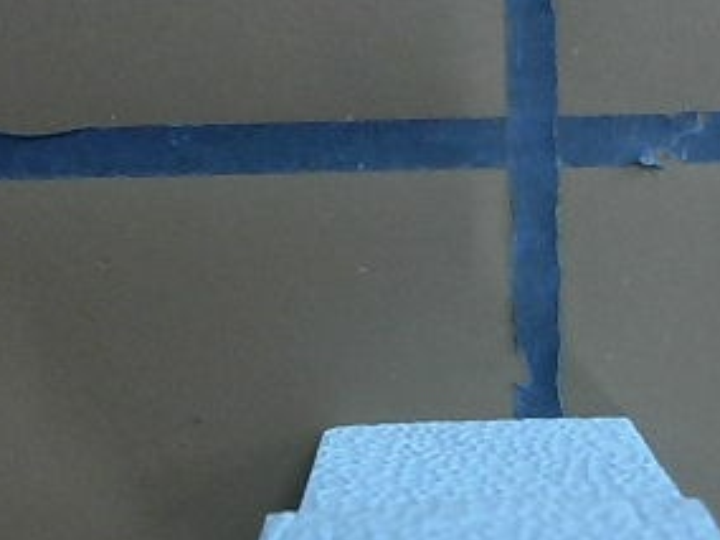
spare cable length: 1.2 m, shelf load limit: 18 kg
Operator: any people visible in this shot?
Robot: No, nobody in view.
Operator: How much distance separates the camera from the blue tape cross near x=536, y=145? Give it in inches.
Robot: About 8.9 inches.
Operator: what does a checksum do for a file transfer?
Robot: It lets you check whether the data got corrupted or changed along the way.
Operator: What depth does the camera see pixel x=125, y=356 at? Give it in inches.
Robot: It's about 9.2 inches away.
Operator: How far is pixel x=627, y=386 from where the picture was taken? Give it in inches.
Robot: The depth is 9.1 inches.
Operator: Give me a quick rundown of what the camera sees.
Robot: A plain grey-brown surface has two strips of blue tape crossing on it, with some worn and torn edges. A pale blue-white, rough-textured piece comes in from the bottom edge and covers the lower end of one strip. The rest of the surface looks empty.
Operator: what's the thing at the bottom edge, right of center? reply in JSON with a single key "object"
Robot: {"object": "pale blue-white textured piece, possibly part of the gripper"}
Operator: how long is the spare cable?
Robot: The spare cable is 1.2 m long.
